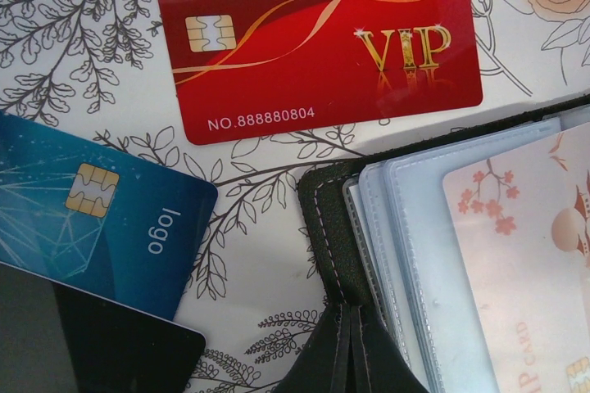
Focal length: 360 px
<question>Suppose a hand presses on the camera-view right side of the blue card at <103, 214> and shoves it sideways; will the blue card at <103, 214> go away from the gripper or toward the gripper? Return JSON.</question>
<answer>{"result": "away from the gripper"}</answer>
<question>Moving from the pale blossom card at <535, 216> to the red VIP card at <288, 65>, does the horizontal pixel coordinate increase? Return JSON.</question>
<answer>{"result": "no"}</answer>
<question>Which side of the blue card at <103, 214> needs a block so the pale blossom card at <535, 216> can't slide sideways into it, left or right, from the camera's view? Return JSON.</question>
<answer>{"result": "right"}</answer>
